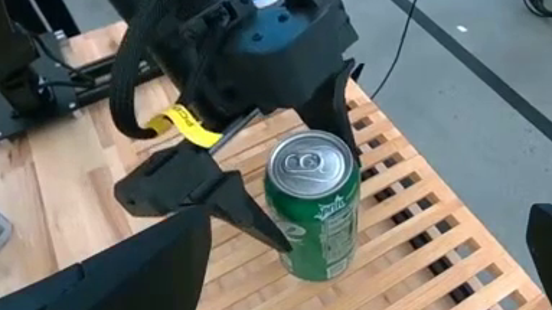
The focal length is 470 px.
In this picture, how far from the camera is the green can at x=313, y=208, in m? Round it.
~0.29 m
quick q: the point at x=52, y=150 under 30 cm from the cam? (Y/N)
N
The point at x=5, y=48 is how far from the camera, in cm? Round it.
~64 cm
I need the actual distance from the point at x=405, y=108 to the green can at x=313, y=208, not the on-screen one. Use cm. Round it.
~157 cm
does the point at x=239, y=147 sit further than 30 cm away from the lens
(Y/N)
Y
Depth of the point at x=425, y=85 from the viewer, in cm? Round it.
~184 cm
